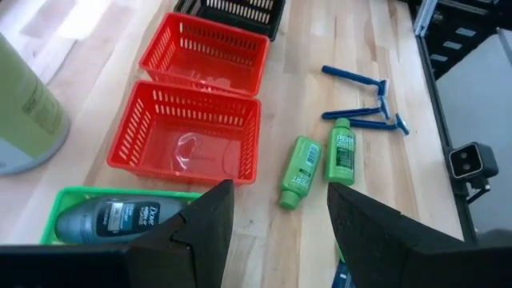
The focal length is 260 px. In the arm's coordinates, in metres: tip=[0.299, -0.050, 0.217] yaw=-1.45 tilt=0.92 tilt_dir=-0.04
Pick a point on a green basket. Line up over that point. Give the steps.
Green basket: at (72, 195)
Where the gripper would land: (228, 262)
Error right in the image ≈ -0.156 m
Error up in the image ≈ 0.045 m
Image right, in the arm's axes = (cos(yaw), sin(yaw)) = (cos(-1.45), sin(-1.45)) = (0.121, -0.993)
Image up, in the arm's axes = (-sin(yaw), cos(yaw)) = (0.993, 0.121)
Move = error right × image right + error up × image up = -0.156 × (0.121, -0.993) + 0.045 × (0.993, 0.121) = (0.026, 0.160) m
Target = tip + move = (0.299, -0.050) + (0.026, 0.160) = (0.325, 0.110) m
Length of the move = √(0.026² + 0.160²) = 0.162 m
Lined up already (within 0.02 m)? 0.162 ≥ 0.02, so no
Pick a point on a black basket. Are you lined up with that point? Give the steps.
Black basket: at (253, 15)
Where the gripper would land: (228, 262)
Error right in the image ≈ 0.012 m
Error up in the image ≈ 0.399 m
Image right, in the arm's axes = (cos(yaw), sin(yaw)) = (cos(-1.45), sin(-1.45)) = (0.121, -0.993)
Image up, in the arm's axes = (-sin(yaw), cos(yaw)) = (0.993, 0.121)
Move = error right × image right + error up × image up = 0.012 × (0.121, -0.993) + 0.399 × (0.993, 0.121) = (0.398, 0.036) m
Target = tip + move = (0.299, -0.050) + (0.398, 0.036) = (0.697, -0.014) m
Length of the move = √(0.398² + 0.036²) = 0.400 m
Lined up (within 0.02 m)? 0.400 ≥ 0.02, so no
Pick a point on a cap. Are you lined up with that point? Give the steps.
Cap: at (290, 199)
Where the gripper would land: (228, 262)
Error right in the image ≈ 0.067 m
Error up in the image ≈ 0.067 m
Image right, in the arm's axes = (cos(yaw), sin(yaw)) = (cos(-1.45), sin(-1.45)) = (0.121, -0.993)
Image up, in the arm's axes = (-sin(yaw), cos(yaw)) = (0.993, 0.121)
Move = error right × image right + error up × image up = 0.067 × (0.121, -0.993) + 0.067 × (0.993, 0.121) = (0.075, -0.058) m
Target = tip + move = (0.299, -0.050) + (0.075, -0.058) = (0.374, -0.108) m
Length of the move = √(0.075² + (-0.058)²) = 0.095 m
Lined up (within 0.02 m)? 0.095 ≥ 0.02, so no
